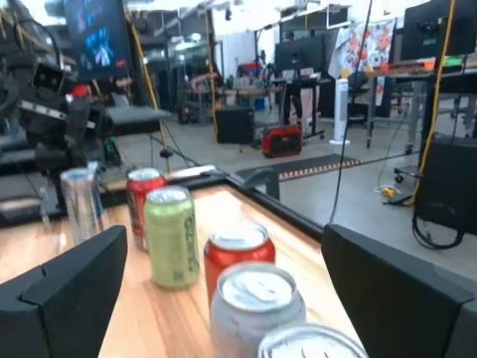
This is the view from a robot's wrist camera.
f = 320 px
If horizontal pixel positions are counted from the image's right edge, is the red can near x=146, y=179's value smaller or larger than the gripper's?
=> larger
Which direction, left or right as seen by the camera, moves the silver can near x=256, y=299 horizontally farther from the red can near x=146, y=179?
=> right
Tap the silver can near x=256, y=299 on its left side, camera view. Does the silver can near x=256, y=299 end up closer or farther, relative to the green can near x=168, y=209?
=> farther
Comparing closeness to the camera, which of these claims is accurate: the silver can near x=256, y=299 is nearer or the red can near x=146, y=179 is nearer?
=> the silver can is nearer
